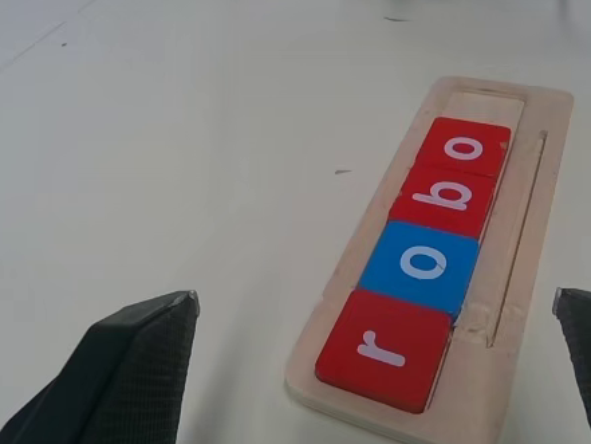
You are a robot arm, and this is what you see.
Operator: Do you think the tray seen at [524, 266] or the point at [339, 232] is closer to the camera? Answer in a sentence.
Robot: Depth-wise, of the tray seen at [524, 266] and the point at [339, 232], the nearer is the tray seen at [524, 266].
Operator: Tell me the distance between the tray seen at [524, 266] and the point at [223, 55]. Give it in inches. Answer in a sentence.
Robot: Taking depth into account, the tray seen at [524, 266] and the point at [223, 55] are 7.5 in apart.
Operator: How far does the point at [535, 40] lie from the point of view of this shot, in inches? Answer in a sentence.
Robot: In camera coordinates, the point at [535, 40] has a depth of 10.0 in.
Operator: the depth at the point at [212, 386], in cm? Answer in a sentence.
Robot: In camera coordinates, the point at [212, 386] has a depth of 14.3 cm.
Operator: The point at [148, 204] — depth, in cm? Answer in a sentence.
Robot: From the viewpoint of this photo, the point at [148, 204] is 20.1 cm away.
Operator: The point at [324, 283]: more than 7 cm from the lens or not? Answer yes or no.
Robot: Yes
